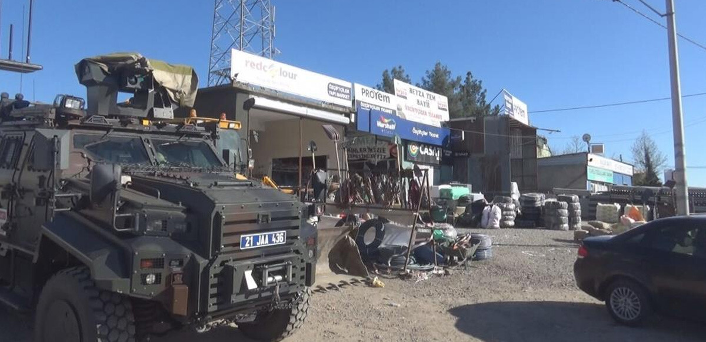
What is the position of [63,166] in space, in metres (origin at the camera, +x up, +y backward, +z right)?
(0.04, -5.21, -2.74)

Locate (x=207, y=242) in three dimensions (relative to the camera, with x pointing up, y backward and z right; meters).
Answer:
(-0.60, -4.60, -1.22)

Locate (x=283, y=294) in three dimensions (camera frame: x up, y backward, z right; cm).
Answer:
(-113, -501, -64)

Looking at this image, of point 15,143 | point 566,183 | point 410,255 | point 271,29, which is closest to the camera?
point 15,143

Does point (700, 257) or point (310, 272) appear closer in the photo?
point (310, 272)

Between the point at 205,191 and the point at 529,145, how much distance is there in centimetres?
3089

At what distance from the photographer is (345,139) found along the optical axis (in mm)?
22031

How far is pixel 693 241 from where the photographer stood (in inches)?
266

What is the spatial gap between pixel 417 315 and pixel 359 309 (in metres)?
0.82

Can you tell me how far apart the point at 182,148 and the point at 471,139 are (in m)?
27.7

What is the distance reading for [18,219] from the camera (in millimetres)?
6055

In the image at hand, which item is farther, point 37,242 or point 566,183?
point 566,183

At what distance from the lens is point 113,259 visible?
433cm

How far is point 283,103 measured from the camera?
1902cm

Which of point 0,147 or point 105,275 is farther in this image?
point 0,147

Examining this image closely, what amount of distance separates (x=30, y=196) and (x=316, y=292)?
162 inches

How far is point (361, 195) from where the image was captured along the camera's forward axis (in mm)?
11141

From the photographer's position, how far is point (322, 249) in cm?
877

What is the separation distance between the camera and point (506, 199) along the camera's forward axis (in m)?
21.7

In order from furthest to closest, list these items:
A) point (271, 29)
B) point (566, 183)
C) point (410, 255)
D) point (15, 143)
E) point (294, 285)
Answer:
point (566, 183), point (271, 29), point (410, 255), point (15, 143), point (294, 285)

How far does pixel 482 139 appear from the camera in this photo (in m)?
32.4

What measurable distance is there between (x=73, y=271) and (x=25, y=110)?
3.05m

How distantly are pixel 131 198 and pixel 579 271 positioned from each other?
20.0 ft
